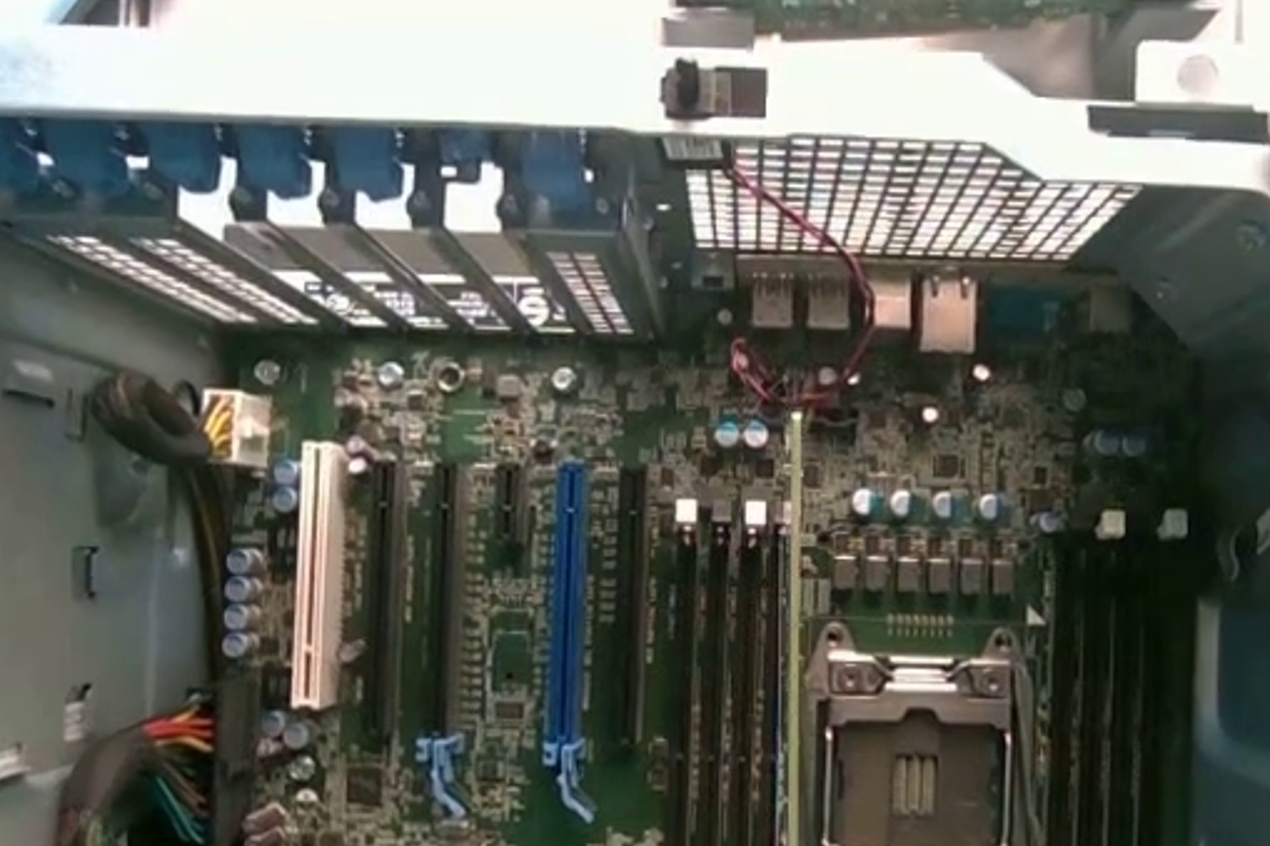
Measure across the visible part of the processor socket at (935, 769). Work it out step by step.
Actual size ≈ 6.6 cm
Edge pixels: (816, 775), (1013, 766)
Apparent size = √((1013 − 816)² + (775 − 766)²) = 197 px
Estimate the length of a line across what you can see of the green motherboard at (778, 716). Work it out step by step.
Actual size ≈ 26.5 cm
Edge pixels: (267, 720), (1068, 715)
Apparent size = √((1068 − 267)² + (720 − 715)²) = 801 px
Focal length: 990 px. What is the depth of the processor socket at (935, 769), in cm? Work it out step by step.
Depth = focal length × actual size ÷ apparent size = 990 × 6.6 ÷ 197 = 33.2 cm
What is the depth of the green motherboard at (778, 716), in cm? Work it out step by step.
Depth = focal length × actual size ÷ apparent size = 990 × 26.5 ÷ 801 = 32.8 cm
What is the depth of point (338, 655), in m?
0.317
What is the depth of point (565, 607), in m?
0.323
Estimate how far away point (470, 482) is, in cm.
33.1
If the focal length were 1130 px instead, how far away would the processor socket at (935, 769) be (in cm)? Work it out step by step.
Depth = focal length × actual size ÷ apparent size = 1130 × 6.6 ÷ 197 = 37.9 cm
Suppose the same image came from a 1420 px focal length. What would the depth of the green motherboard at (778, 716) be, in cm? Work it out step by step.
Depth = focal length × actual size ÷ apparent size = 1420 × 26.5 ÷ 801 = 47.0 cm
